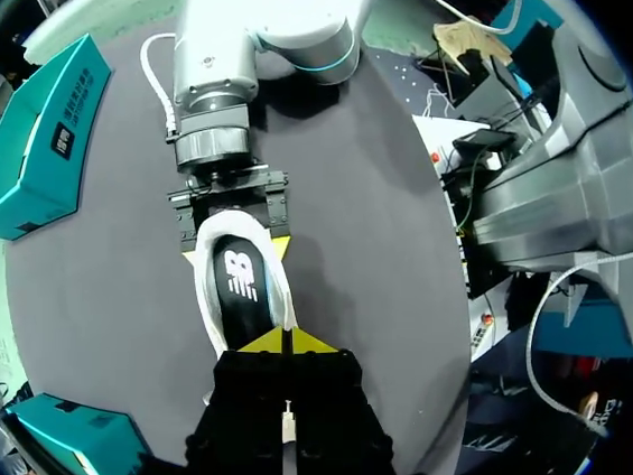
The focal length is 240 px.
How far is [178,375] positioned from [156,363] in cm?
3.7

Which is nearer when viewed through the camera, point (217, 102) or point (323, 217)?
point (217, 102)

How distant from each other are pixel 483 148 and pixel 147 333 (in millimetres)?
955

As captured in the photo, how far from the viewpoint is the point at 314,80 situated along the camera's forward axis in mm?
295

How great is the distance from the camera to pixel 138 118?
29.0 centimetres

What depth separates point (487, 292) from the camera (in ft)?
2.04

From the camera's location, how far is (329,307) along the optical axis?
0.30 m

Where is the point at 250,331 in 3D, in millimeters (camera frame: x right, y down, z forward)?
(-73, 105, 243)

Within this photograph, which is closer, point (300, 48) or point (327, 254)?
point (300, 48)

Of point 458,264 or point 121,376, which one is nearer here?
point 121,376

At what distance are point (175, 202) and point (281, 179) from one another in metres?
0.12

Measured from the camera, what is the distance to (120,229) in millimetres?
261

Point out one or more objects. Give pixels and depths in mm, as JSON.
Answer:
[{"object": "insole", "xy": [242, 297], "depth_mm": 246}]

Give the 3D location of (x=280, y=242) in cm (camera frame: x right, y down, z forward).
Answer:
(-3.9, 0.5, 25.8)

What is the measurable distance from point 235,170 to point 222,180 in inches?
0.69

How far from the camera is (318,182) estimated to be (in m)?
0.33

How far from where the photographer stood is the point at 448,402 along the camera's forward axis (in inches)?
12.22

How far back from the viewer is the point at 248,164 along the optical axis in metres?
0.22
